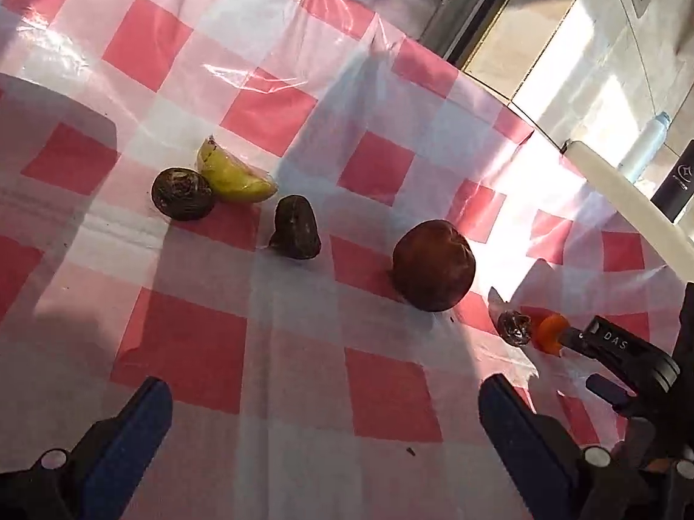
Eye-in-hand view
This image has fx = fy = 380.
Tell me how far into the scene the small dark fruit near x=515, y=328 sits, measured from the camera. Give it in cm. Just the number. 30.0
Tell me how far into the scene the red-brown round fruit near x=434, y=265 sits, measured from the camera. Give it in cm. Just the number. 25.0
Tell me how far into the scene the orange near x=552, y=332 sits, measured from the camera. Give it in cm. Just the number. 32.4
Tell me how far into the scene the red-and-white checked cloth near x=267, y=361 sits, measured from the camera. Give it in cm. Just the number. 17.6
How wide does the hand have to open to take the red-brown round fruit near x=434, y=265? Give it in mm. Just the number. 64
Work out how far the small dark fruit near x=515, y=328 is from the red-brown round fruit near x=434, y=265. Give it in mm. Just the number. 119
